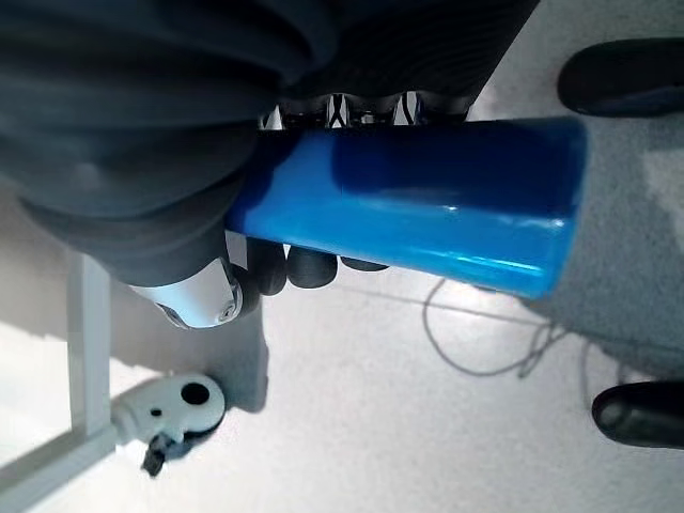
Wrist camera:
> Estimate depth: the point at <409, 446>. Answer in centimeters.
42.4 cm.
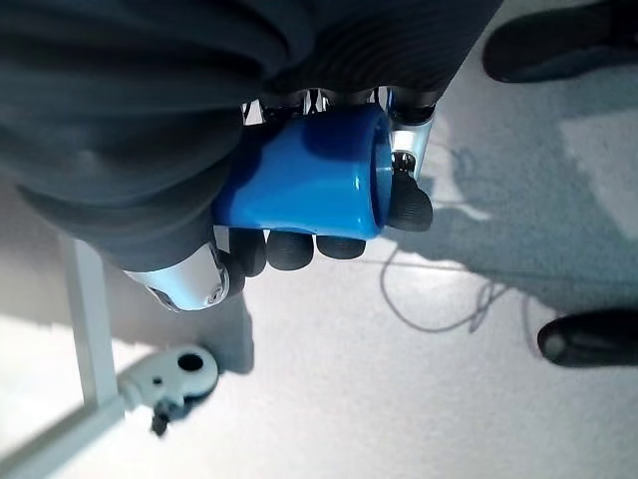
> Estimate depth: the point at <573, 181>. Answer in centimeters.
36.0 cm.
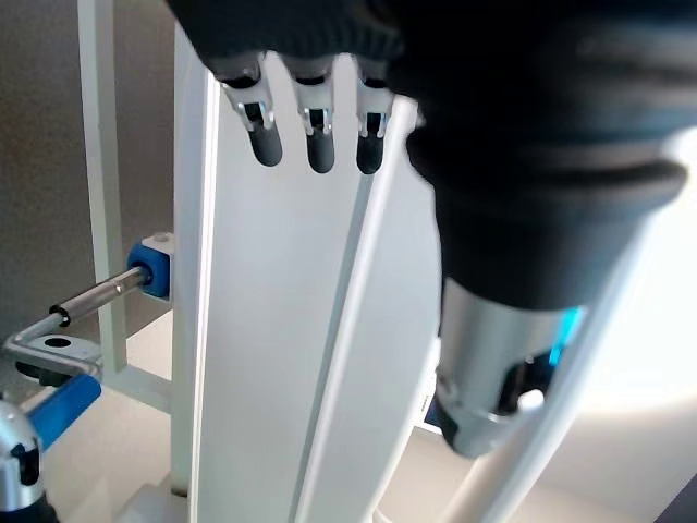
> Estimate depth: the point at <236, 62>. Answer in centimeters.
9.7 cm.
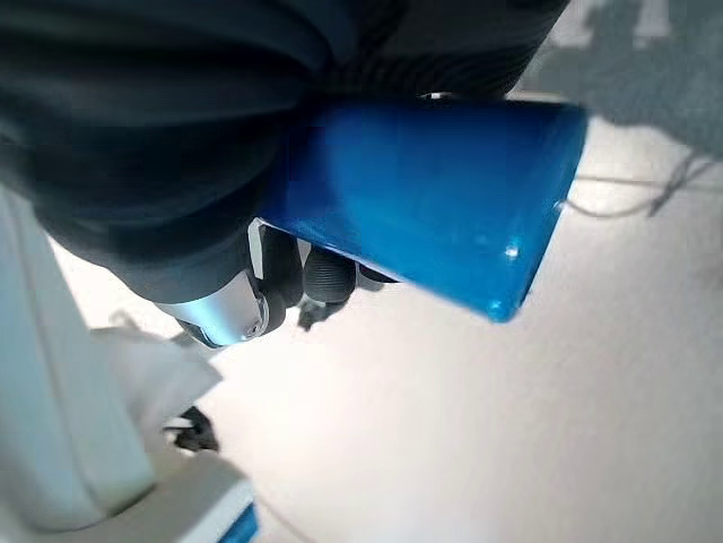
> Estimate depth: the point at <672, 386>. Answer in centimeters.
44.3 cm.
